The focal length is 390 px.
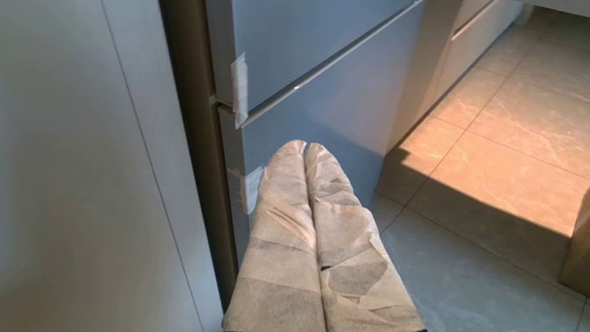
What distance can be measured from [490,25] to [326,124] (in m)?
1.647

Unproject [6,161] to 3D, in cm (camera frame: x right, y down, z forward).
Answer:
(-29.2, -0.5, 37.8)

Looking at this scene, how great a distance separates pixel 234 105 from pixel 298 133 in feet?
0.635

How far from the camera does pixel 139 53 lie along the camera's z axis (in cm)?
44.8

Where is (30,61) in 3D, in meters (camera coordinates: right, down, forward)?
(-0.247, -0.098, 0.354)

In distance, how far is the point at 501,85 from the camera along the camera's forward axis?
2.142m

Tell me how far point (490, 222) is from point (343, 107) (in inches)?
38.01

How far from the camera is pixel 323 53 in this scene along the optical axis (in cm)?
64.9

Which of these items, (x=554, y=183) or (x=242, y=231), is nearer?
(x=242, y=231)

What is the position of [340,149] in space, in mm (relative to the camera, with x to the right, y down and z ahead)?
(97, -39, 902)

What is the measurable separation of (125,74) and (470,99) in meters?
1.924

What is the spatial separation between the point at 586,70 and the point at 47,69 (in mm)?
2669

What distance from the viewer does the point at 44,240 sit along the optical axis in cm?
46.0

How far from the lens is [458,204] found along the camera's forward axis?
1542 mm

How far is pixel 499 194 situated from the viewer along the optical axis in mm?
1592

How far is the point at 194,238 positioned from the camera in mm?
734

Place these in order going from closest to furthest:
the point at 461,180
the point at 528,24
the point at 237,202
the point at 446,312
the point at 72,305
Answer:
the point at 72,305
the point at 237,202
the point at 446,312
the point at 461,180
the point at 528,24

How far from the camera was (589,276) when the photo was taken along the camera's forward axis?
123.9 cm

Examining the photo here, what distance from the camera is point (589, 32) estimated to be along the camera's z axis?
8.517 feet

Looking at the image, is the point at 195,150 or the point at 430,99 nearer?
the point at 195,150

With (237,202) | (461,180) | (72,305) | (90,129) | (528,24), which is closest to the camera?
(90,129)

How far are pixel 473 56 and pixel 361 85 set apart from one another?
1501mm

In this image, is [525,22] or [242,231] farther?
[525,22]
